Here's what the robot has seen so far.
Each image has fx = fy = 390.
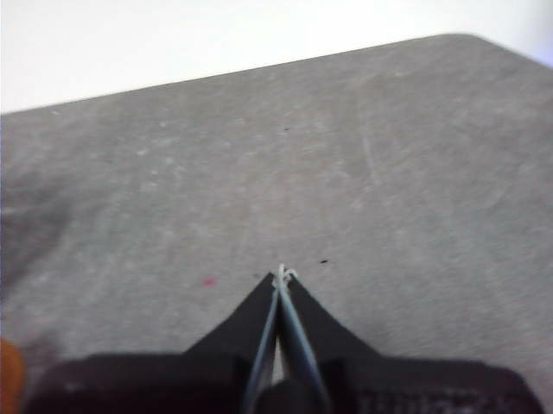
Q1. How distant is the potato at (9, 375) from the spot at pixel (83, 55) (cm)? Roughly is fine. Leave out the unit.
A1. 59

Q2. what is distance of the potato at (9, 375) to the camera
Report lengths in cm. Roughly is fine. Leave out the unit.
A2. 23

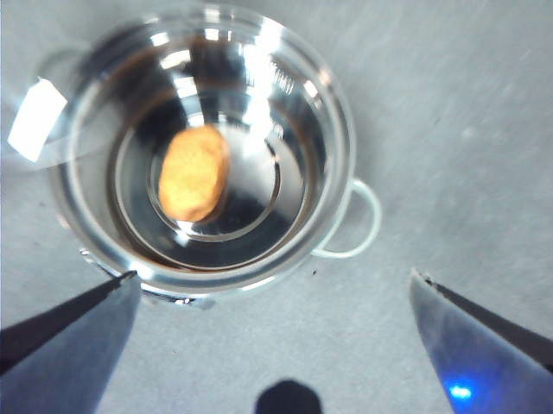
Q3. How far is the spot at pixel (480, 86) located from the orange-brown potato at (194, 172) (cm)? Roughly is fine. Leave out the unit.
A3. 38

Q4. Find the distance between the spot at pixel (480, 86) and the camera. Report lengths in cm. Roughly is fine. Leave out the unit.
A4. 49

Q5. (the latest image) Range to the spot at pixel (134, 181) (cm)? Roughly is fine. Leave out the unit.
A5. 38

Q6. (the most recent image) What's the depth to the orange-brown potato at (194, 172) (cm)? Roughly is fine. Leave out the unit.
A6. 33

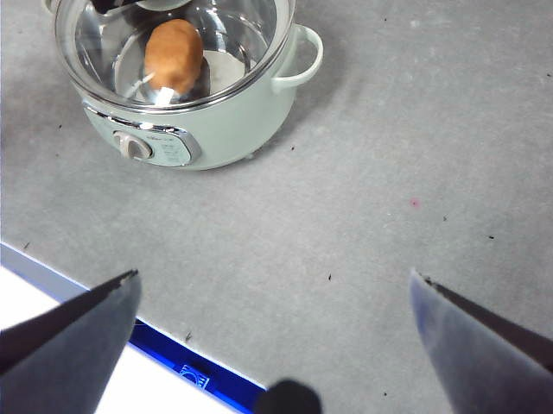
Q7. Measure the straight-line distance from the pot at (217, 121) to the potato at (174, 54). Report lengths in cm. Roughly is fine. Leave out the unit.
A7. 10

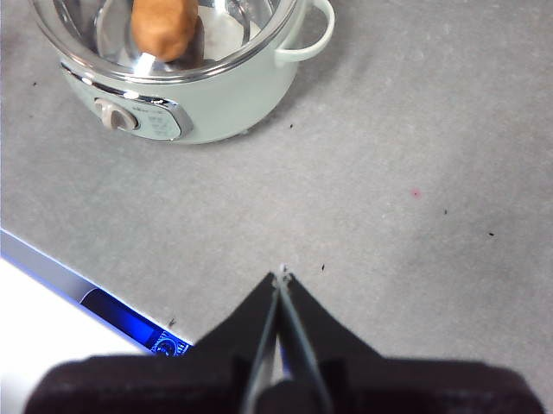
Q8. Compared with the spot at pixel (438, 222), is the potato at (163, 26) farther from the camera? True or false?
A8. False.

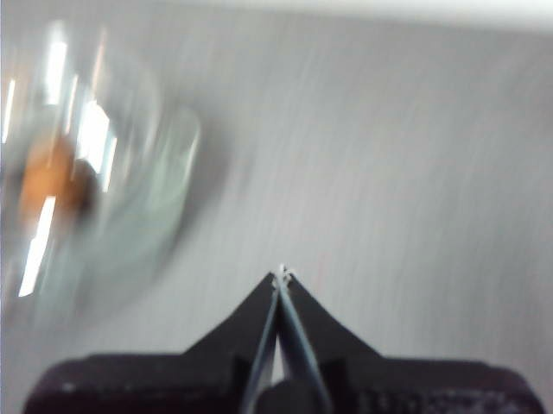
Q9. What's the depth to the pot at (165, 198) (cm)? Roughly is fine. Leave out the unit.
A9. 42

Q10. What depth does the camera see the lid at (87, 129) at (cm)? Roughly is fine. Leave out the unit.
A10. 47

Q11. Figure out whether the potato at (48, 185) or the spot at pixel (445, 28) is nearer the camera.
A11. potato at (48, 185)

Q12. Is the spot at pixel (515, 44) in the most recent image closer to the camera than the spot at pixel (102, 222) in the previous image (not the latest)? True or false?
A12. False.

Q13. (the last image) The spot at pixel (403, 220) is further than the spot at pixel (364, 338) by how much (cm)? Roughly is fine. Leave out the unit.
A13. 8

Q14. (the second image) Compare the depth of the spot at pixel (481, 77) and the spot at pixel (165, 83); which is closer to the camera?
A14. spot at pixel (165, 83)

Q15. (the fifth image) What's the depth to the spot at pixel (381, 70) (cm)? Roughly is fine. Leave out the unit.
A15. 66

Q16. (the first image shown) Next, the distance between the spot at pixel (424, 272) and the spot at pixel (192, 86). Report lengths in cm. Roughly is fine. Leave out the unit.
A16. 55

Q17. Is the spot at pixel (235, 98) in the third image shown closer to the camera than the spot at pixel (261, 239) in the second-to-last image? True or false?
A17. True.

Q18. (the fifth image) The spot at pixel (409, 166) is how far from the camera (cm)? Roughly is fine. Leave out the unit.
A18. 55

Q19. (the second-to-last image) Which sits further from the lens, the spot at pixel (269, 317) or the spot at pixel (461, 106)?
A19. spot at pixel (461, 106)

